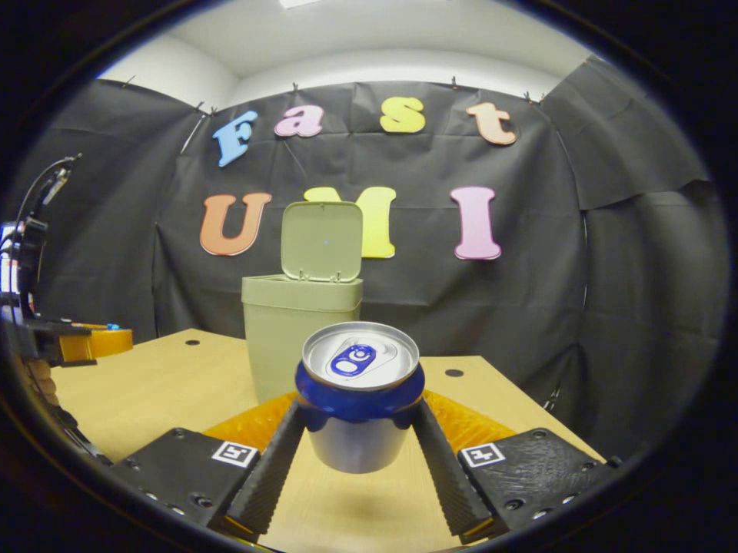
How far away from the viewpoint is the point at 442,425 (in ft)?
0.289

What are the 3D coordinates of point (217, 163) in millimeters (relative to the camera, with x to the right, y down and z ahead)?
(-713, -615, 884)

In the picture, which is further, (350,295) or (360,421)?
(350,295)

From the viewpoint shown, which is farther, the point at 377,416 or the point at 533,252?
the point at 533,252

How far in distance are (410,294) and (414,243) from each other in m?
0.198

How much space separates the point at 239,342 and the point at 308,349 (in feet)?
2.733

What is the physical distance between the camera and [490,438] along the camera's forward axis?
70 mm

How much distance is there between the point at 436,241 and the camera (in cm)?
80.2

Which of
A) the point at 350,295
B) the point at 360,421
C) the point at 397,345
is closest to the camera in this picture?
the point at 360,421

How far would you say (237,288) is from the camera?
0.861 m

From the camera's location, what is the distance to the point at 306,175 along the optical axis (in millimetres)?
886

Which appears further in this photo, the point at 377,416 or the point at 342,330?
the point at 342,330

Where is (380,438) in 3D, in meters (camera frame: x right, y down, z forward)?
(0.006, 0.089, 0.094)

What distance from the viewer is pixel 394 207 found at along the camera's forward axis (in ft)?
2.767

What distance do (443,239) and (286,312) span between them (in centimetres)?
60.8

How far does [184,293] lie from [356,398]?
3.610ft

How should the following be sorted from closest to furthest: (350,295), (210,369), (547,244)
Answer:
(350,295), (210,369), (547,244)

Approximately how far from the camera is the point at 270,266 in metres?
0.869

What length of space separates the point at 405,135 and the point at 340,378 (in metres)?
1.026

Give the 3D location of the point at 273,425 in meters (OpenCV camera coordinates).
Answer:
(-0.043, 0.077, 0.086)

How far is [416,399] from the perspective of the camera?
10.2 centimetres

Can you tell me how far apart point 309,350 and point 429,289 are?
0.725 metres

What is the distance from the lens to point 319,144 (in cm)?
88.2
